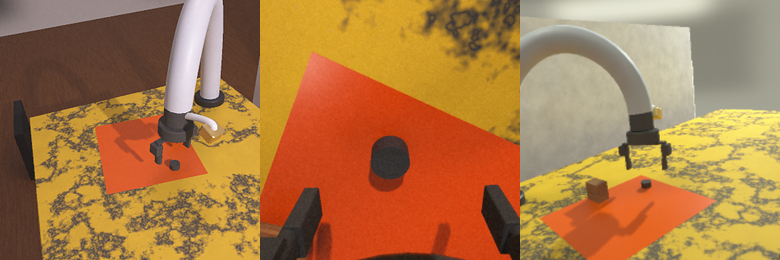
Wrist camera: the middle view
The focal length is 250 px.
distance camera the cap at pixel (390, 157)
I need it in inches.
6.1 in.
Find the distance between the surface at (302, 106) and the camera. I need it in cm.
15.3 cm from the camera.
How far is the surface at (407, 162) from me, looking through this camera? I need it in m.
It's about 0.157 m away.
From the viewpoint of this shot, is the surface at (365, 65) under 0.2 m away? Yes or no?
Yes.
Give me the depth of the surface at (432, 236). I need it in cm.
Looks like 20.9 cm.
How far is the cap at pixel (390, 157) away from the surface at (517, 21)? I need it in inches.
About 4.2 in, straight-line.
